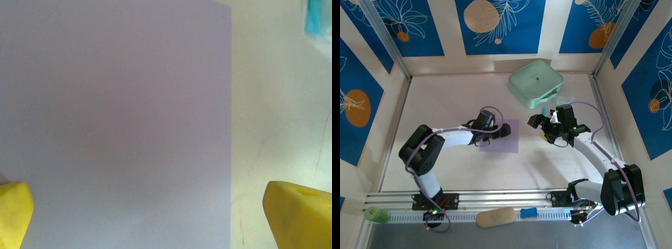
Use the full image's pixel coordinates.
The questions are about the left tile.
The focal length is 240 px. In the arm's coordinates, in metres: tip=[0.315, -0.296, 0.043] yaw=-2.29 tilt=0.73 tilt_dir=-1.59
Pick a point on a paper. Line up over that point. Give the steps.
Paper: pixel (100, 108)
Spot straight below the gripper: (115, 178)
Error right in the picture ≈ -0.008 m
Error up in the picture ≈ 0.035 m
Picture right, in the arm's axes = (cos(yaw), sin(yaw)) = (cos(-2.29), sin(-2.29)) = (-0.659, -0.752)
Picture up, in the arm's axes = (-sin(yaw), cos(yaw)) = (0.752, -0.659)
Move = error right * picture right + error up * picture up = -0.008 * (-0.659, -0.752) + 0.035 * (0.752, -0.659) = (0.032, -0.017) m
Target = tip + move = (0.315, -0.296) + (0.032, -0.017) = (0.347, -0.313) m
Distance to move = sqrt(0.032^2 + (-0.017)^2) = 0.036 m
Lined up already (within 0.02 m)? 0.036 >= 0.02, so no
